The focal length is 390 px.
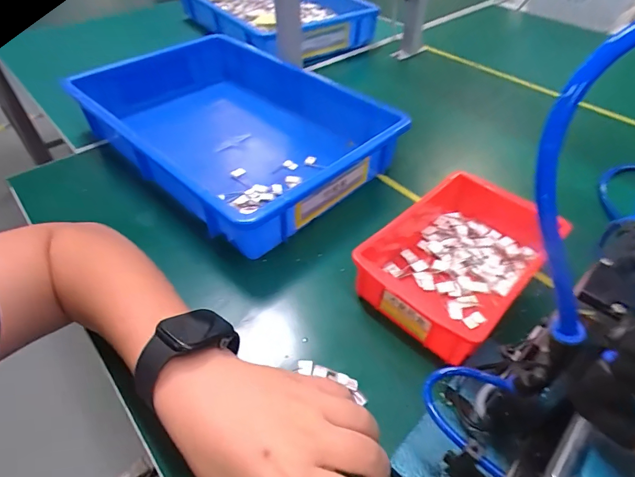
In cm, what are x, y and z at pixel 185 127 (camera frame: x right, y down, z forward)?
(-18.1, -15.2, 53.3)

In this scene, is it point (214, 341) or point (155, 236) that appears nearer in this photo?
point (214, 341)

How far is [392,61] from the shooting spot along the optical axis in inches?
33.36

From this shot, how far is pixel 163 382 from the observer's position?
0.24m

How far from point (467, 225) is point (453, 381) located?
0.20 meters

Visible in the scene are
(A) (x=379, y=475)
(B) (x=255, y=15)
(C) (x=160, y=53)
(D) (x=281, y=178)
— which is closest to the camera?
(A) (x=379, y=475)

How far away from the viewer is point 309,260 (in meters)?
0.43

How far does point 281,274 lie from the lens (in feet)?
1.37

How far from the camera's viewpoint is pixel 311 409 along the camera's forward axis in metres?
0.25

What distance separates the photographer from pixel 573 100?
159mm

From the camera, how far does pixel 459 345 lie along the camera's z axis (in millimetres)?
322

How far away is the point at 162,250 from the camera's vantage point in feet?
1.53

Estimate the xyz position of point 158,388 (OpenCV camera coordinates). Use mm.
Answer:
(-99, 93, 242)

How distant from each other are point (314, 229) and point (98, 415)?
2.759ft

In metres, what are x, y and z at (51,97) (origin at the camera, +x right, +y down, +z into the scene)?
(-0.398, -0.210, 0.581)

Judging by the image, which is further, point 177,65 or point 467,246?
point 177,65

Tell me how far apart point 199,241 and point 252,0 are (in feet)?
2.04

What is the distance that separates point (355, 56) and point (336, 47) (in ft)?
0.17

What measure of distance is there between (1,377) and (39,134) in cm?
64.1

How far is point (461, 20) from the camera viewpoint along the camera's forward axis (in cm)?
100.9

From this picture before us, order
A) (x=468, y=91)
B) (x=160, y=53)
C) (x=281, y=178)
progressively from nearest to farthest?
(x=281, y=178) < (x=160, y=53) < (x=468, y=91)

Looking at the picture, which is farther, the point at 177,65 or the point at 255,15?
the point at 255,15

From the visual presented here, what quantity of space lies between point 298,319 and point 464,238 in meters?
0.21
